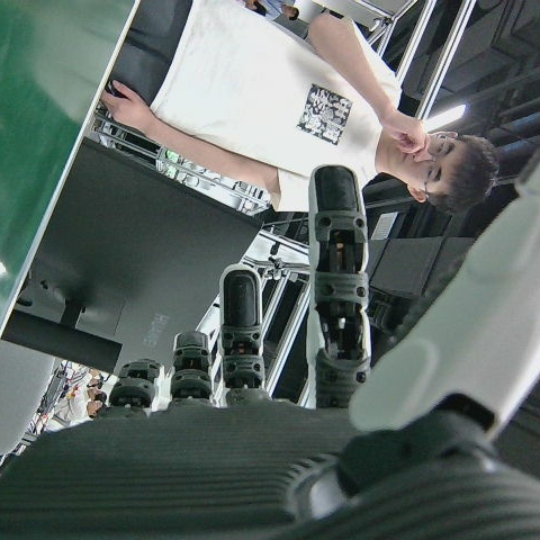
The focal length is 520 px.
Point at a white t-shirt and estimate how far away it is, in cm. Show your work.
Position in the image: (234, 62)
Edge pixels: (235, 151), (313, 51)
Size in the image = sqrt((313 - 235)^2 + (151 - 51)^2) = 127 px
Real size: about 30.1 cm
Depth = focal length * real size / size in the image = 520 * 30.1 / 127 = 123.2 cm
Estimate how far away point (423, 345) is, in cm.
8.2
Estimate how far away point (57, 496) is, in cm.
8.3
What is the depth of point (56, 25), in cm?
15.6
